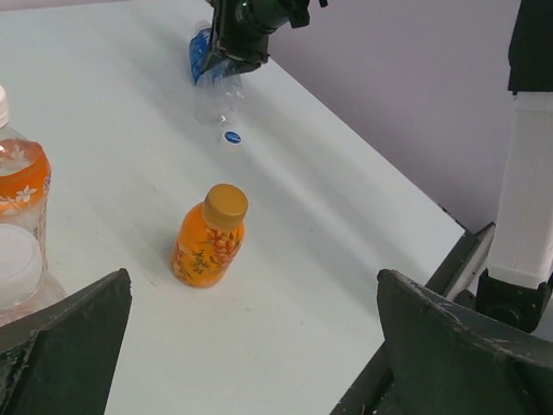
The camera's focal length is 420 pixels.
(1) How wide does the small orange bottle measure? Reply in plain English.
Solution: The span of the small orange bottle from edge to edge is 5.9 centimeters.
(2) Looking at this photo, what's the depth of the small orange bottle? Reply in plain English.
Solution: The z-distance from the camera to the small orange bottle is 39.7 centimeters.
